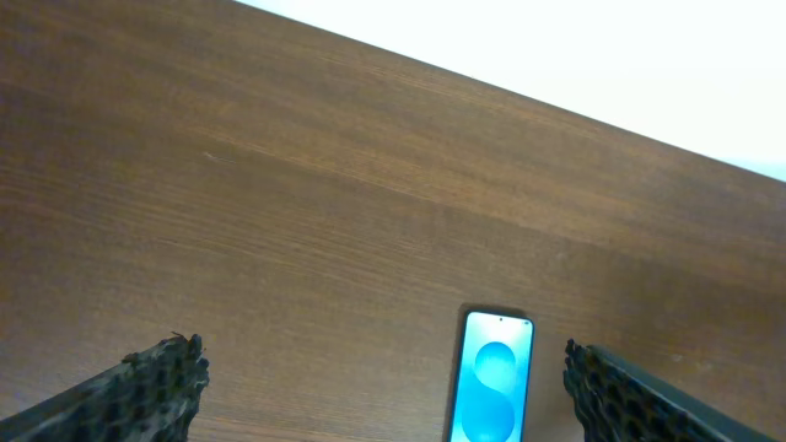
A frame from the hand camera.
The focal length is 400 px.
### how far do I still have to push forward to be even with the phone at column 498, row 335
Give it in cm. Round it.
25 cm

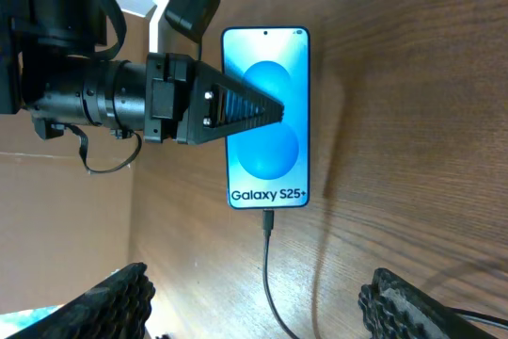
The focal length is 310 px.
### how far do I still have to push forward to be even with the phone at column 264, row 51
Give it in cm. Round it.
20 cm

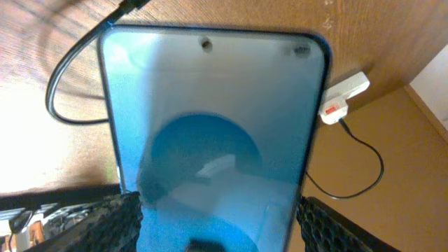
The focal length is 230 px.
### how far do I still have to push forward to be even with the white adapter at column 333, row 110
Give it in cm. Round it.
32 cm

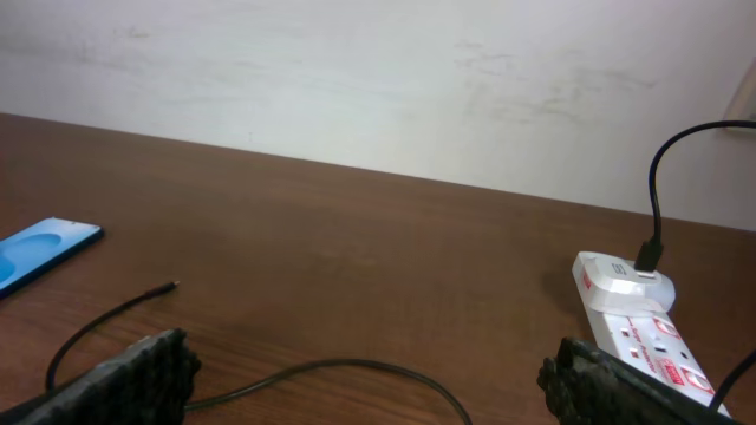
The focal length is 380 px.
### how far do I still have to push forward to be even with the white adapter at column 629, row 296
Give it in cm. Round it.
20 cm

